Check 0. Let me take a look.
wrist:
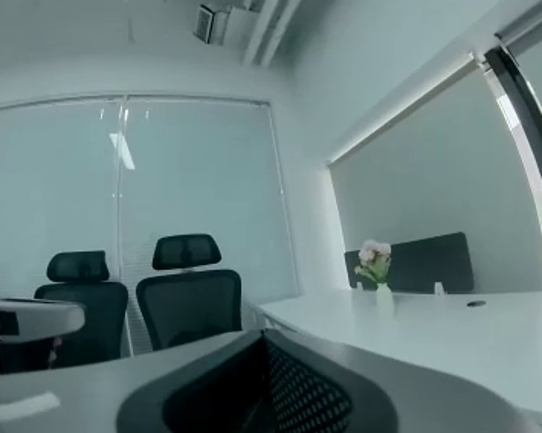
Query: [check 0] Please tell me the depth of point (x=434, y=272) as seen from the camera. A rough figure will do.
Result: About 85 centimetres.
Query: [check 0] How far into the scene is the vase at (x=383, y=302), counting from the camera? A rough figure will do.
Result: About 75 centimetres.
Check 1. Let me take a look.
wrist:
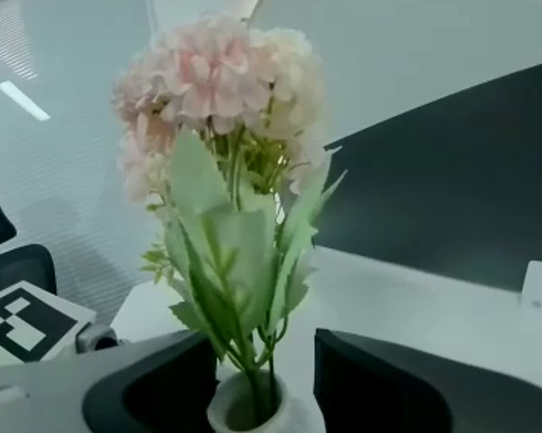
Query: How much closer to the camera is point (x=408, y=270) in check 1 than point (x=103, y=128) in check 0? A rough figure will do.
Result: 98 centimetres.
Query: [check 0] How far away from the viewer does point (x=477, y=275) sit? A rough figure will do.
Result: About 79 centimetres.
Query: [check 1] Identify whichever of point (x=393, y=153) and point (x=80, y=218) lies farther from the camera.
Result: Point (x=80, y=218).
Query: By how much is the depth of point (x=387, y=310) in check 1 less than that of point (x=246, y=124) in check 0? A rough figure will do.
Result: 147 centimetres.
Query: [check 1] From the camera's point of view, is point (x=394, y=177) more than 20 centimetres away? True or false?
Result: True.
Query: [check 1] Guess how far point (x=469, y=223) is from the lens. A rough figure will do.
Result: About 23 centimetres.
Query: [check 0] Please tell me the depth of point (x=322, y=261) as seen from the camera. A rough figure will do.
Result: About 165 centimetres.
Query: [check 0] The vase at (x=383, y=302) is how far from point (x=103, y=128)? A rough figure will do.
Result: About 191 centimetres.
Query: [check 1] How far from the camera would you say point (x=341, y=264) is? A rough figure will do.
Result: About 48 centimetres.
